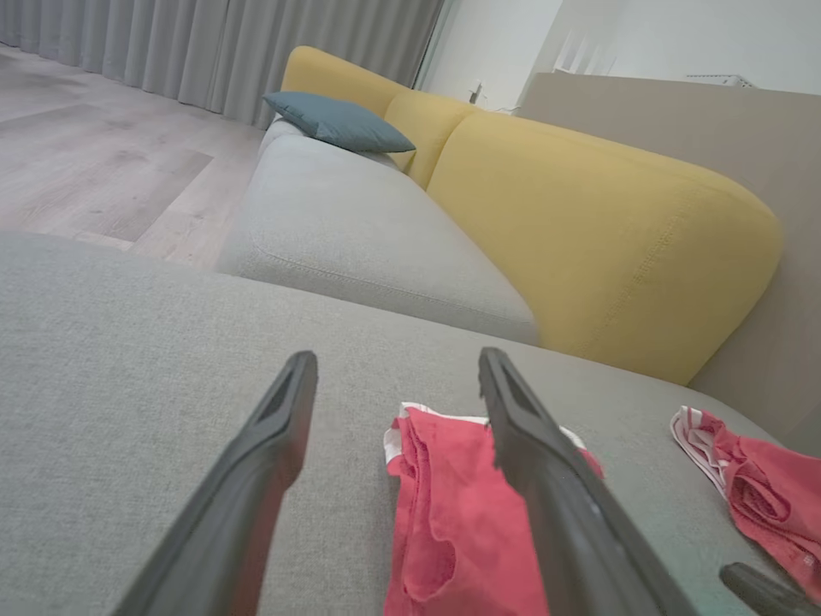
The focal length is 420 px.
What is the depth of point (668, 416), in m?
0.488
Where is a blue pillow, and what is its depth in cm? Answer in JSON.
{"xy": [339, 123], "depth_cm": 156.7}
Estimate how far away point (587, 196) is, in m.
0.800
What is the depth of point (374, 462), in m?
0.264
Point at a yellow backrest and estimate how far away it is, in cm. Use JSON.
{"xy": [600, 232], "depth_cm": 74.4}
